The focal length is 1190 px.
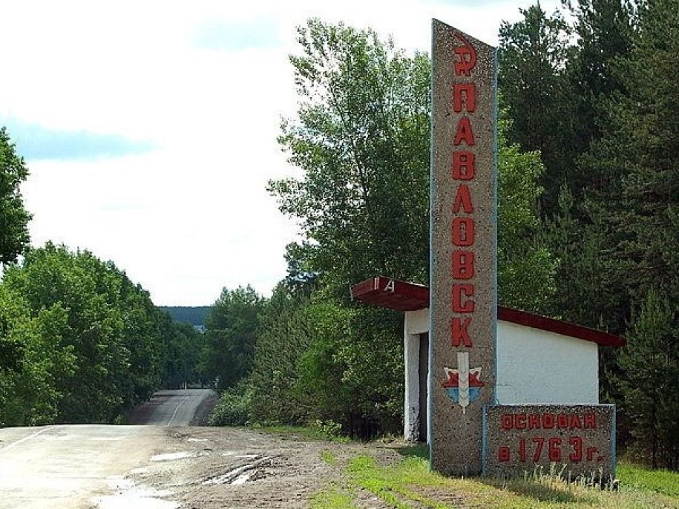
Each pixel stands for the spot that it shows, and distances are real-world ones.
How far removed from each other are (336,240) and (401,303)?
8054 mm

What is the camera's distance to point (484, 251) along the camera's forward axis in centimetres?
1852

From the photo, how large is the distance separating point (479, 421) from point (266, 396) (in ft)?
172

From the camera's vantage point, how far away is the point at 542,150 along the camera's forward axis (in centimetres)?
5021

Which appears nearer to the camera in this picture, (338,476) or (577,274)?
(338,476)

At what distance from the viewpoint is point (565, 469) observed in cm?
1795

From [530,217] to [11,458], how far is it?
19.7 meters

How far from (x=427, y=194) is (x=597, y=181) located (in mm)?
18144

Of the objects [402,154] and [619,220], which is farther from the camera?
[619,220]

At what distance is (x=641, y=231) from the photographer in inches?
1439

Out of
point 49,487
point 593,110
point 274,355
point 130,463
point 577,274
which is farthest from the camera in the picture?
point 274,355

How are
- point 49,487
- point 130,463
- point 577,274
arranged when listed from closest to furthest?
point 49,487
point 130,463
point 577,274

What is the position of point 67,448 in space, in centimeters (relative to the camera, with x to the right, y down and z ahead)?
(-523, 373, 2282)

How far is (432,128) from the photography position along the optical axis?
18.7 metres

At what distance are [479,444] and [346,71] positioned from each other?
17.1 metres

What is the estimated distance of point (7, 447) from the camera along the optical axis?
2306 centimetres

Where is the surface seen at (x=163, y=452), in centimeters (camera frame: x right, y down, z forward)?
(-329, 371, 2219)

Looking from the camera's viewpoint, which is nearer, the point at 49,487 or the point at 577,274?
the point at 49,487

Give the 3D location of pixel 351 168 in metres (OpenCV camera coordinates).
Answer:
(0.33, -2.39, 33.03)

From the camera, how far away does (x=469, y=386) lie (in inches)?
721

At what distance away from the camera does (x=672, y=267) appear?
35.0m

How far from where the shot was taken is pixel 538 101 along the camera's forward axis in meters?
51.5

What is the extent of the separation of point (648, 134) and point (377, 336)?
12.0 metres
